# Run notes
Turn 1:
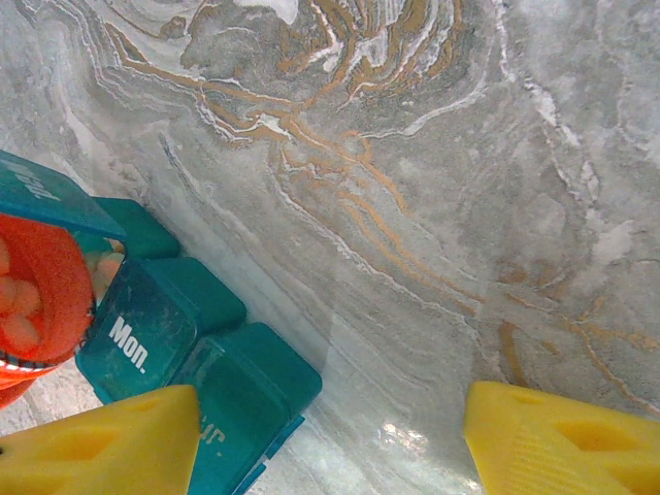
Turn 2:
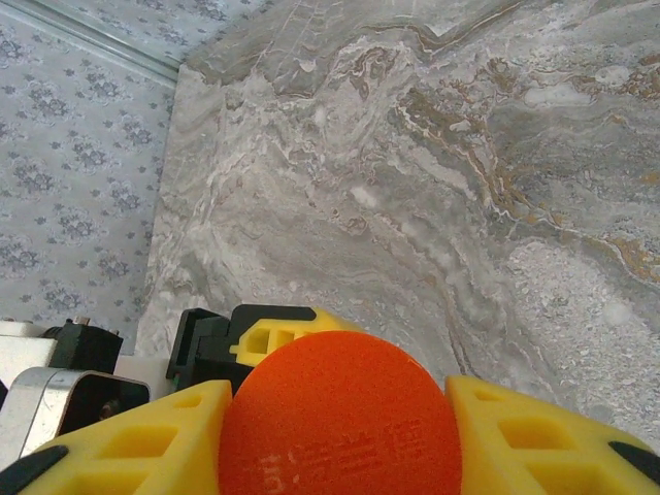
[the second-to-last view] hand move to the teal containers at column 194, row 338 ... 3.4 cm to the left; 1.2 cm up; 0.8 cm forward
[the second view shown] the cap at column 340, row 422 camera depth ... 7.3 cm
